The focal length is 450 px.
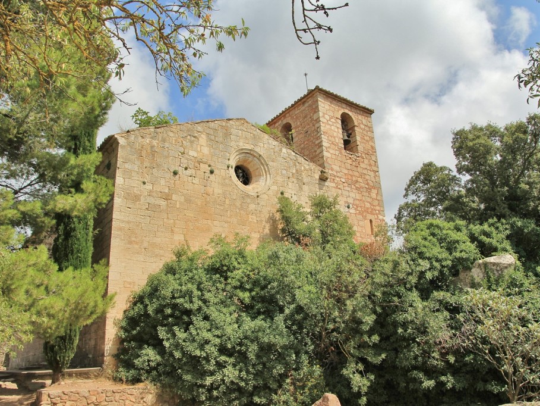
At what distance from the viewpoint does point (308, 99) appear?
59.0ft

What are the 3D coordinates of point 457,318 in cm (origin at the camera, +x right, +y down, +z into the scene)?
(419, 257, 1004)

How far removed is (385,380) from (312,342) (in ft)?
6.21

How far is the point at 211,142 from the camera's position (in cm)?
1371

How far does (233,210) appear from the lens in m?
13.4

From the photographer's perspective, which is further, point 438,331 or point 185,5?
point 438,331

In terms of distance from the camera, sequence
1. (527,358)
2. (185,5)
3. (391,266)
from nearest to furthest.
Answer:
(185,5) → (527,358) → (391,266)

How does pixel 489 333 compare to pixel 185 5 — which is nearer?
pixel 185 5

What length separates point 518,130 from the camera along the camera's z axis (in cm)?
1710

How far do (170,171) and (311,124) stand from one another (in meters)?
7.01

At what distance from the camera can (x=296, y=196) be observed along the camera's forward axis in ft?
49.6

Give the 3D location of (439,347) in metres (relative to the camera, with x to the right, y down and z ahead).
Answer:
(3.73, 3.17, 9.88)

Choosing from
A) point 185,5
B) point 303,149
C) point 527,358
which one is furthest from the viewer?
point 303,149

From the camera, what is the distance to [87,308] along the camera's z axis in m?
9.21

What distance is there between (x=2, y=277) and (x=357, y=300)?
22.6 ft

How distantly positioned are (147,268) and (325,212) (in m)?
5.96

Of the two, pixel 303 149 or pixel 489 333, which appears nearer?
pixel 489 333

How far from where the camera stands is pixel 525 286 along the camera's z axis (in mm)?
10737

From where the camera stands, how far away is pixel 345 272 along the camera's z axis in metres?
10.6

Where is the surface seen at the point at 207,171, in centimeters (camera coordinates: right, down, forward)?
(-185, -93, 1328)

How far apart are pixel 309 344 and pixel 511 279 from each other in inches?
205

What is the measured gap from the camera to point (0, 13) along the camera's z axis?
4.53 m

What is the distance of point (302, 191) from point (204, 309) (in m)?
6.60
